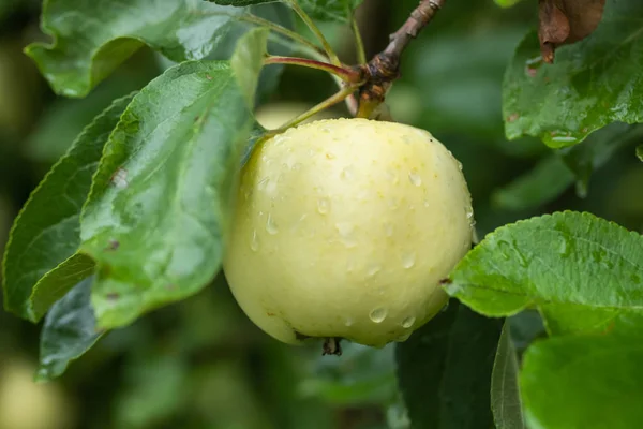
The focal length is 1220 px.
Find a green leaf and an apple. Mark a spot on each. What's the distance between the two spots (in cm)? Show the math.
Green leaf: pixel (165, 192), depth ~ 32.3 cm
Apple: pixel (346, 231), depth ~ 34.2 cm
Gap in the image plane ~ 5.0 cm
Depth gap = 34.2 - 32.3 = 1.9 cm
Straight-line distance = sqrt(gap in the image plane**2 + depth gap**2) = sqrt(5.0**2 + 1.9**2) = 5.3 cm
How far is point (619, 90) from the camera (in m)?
0.389
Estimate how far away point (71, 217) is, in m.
0.423
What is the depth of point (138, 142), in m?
0.346
